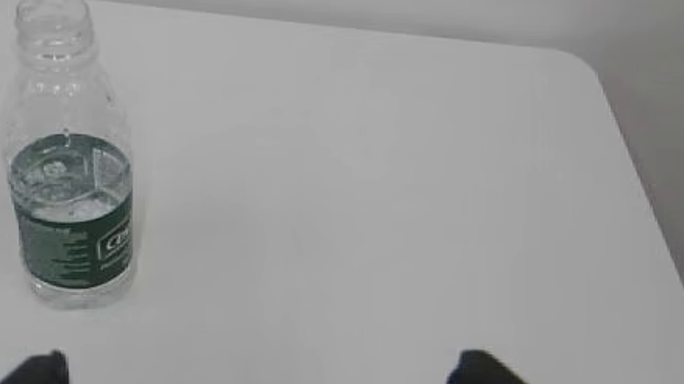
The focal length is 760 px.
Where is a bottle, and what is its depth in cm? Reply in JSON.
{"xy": [63, 122], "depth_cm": 32.8}
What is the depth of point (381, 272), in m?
0.454
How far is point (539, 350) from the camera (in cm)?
43.1
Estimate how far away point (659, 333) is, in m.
0.449
